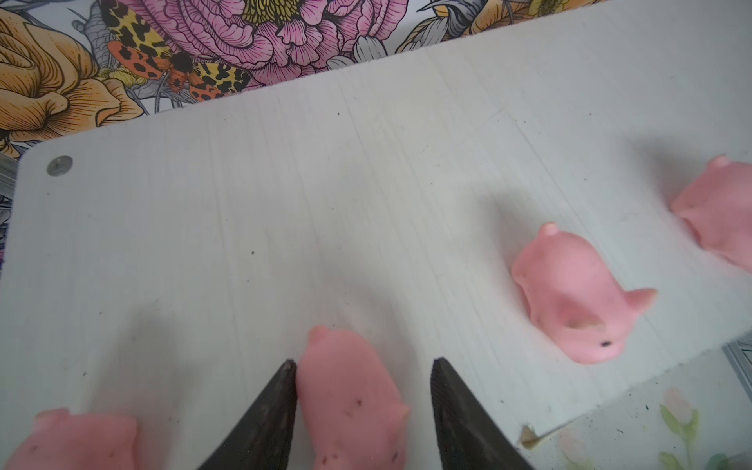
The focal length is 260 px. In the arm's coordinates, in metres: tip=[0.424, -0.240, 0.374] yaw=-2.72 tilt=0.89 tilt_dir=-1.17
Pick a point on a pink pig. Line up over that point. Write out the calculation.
Pink pig: pixel (583, 310)
Where the gripper would land: (363, 376)
Error right in the picture ≈ 0.077 m
Error up in the picture ≈ 0.019 m
Picture right, in the arm's axes = (cos(yaw), sin(yaw)) = (cos(-2.72), sin(-2.72)) = (-0.912, -0.409)
Picture up, in the arm's axes = (-sin(yaw), cos(yaw)) = (0.409, -0.912)
Move = error right · picture right + error up · picture up = 0.077 · (-0.912, -0.409) + 0.019 · (0.409, -0.912) = (-0.062, -0.049) m
New position = tip + move = (0.424, -0.240) + (-0.062, -0.049) = (0.362, -0.289) m
Distance to move = √((-0.062)² + (-0.049)²) = 0.079 m
Lined up to begin with (within 0.02 m)? 0.079 ≥ 0.02, so no
